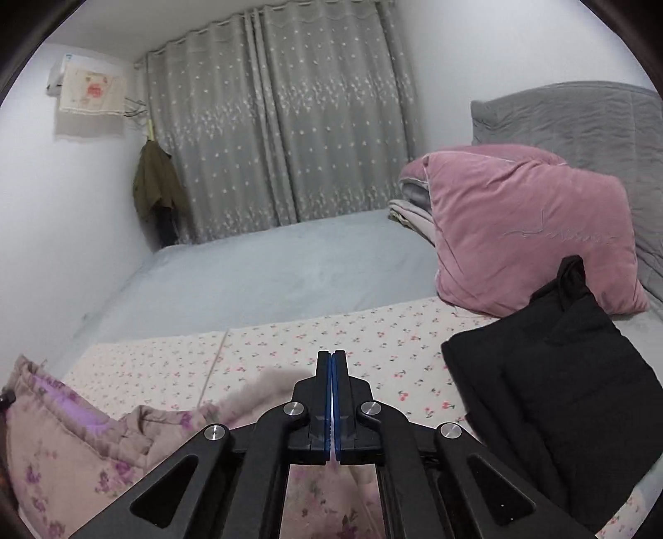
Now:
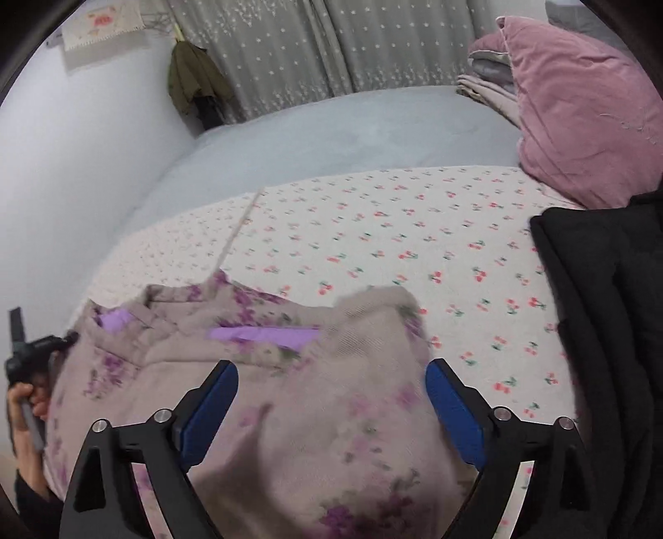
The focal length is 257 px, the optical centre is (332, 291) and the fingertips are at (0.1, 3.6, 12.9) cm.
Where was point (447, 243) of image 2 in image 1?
[378, 376]
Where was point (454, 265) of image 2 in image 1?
[384, 392]
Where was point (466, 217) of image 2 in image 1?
[392, 353]
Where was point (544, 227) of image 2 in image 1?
[450, 351]
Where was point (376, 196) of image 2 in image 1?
[323, 341]
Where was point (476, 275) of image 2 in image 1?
[400, 396]
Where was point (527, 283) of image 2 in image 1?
[439, 394]
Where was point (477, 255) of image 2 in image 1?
[400, 382]
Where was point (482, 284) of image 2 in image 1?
[405, 402]
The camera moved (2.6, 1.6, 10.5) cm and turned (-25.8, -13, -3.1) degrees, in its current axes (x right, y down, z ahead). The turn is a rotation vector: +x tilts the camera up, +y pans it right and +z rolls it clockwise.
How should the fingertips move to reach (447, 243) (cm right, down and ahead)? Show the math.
Same point in image 1: (378, 376)
Lens distortion: too large to triangulate
Depth: about 24.3 cm
Right of the camera: about 11.8 cm
Down from the camera: about -5.0 cm
From the fingertips = (right, down, depth) - fingertips = (11.8, -5.0, 24.3) - (0.1, 3.6, 12.9) = (11.7, -8.6, 11.4) cm
If I closed now, would that point be between the fingertips? no
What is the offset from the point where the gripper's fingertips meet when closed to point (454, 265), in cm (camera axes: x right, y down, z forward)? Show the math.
Same point in image 1: (384, 392)
Lens distortion: too large to triangulate
Depth: about 22.5 cm
Right of the camera: about 11.6 cm
Down from the camera: about -2.5 cm
From the fingertips = (right, down, depth) - fingertips = (11.6, -2.5, 22.5) - (0.1, 3.6, 12.9) = (11.5, -6.1, 9.6) cm
If I closed now, would that point be between the fingertips? no
